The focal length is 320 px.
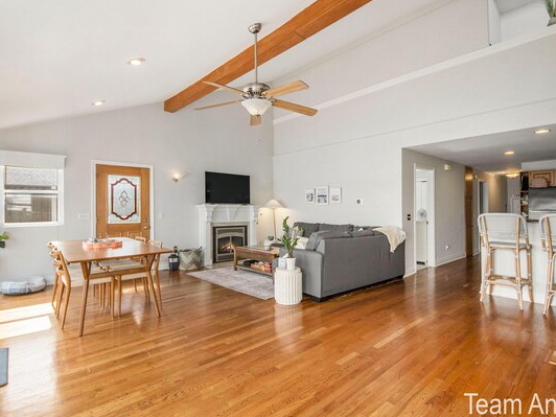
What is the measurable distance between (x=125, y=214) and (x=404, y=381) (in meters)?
5.50

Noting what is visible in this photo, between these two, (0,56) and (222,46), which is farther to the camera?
(222,46)

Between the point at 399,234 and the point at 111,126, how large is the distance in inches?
215

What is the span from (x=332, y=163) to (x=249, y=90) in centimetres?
398

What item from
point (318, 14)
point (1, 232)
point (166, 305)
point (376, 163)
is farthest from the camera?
point (376, 163)

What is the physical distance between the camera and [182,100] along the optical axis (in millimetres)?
5980

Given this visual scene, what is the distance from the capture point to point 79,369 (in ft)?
8.24

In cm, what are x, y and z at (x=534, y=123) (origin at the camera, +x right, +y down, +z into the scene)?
(340, -112, 426)

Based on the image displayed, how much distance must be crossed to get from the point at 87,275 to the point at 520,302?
4.88 m

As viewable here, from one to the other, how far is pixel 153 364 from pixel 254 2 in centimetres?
328

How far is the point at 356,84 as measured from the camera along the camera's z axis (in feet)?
21.3

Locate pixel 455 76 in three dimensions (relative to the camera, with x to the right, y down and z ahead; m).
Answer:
(2.77, -2.06, 5.02)

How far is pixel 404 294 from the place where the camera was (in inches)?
182

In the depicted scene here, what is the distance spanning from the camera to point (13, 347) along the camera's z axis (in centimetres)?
292

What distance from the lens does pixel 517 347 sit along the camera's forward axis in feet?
9.22

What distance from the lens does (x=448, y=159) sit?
6911mm

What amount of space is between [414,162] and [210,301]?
4.39m

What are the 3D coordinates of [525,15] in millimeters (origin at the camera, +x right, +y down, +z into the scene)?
(4854, -3798, 6277)

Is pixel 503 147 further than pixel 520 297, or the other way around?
pixel 503 147

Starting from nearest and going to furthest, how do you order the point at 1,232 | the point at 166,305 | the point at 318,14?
the point at 318,14, the point at 166,305, the point at 1,232

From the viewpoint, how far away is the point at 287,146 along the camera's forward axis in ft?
26.8

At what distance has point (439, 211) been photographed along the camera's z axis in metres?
6.68

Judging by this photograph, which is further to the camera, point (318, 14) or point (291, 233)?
point (291, 233)
